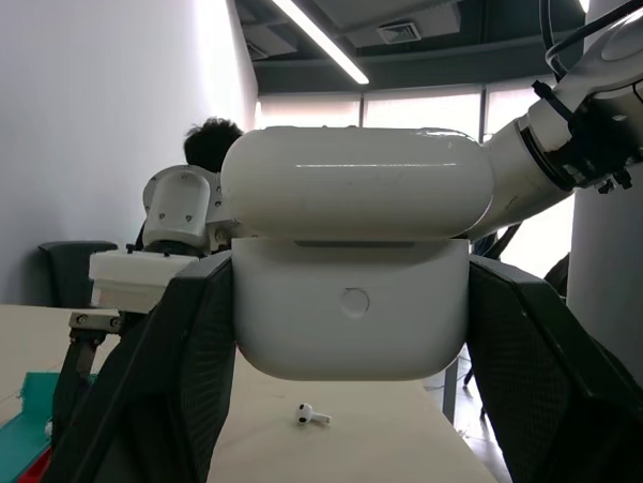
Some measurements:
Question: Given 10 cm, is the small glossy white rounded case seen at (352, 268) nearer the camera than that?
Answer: yes

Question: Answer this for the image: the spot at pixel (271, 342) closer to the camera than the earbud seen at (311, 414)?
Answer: yes

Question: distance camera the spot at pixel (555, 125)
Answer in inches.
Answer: 10.9 in

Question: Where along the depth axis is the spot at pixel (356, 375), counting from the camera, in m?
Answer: 0.086 m

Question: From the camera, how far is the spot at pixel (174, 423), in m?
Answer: 0.061 m

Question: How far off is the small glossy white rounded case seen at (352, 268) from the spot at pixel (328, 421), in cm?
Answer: 32.6 cm

